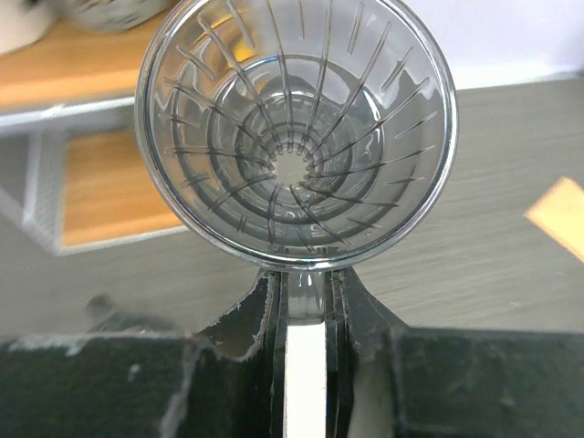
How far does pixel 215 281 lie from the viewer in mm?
547

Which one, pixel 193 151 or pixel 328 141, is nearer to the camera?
pixel 193 151

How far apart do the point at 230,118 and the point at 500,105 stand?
0.736 meters

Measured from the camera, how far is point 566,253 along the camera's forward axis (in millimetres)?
580

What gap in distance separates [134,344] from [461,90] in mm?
840

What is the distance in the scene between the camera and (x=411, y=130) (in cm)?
14.1

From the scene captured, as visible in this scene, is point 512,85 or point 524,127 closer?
point 524,127

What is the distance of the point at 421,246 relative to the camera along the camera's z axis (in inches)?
22.87

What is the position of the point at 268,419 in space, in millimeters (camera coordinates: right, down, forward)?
(-4, 33, 64)

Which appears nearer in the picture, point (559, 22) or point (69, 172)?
point (69, 172)

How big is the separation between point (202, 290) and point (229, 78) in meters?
0.425

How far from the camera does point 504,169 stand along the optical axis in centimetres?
65.8

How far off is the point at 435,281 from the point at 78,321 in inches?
18.94

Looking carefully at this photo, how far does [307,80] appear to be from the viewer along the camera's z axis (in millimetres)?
164

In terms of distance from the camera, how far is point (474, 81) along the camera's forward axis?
75.6cm

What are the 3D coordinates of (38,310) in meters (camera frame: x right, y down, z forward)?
(-0.324, 0.118, 0.523)

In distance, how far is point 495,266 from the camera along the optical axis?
568mm

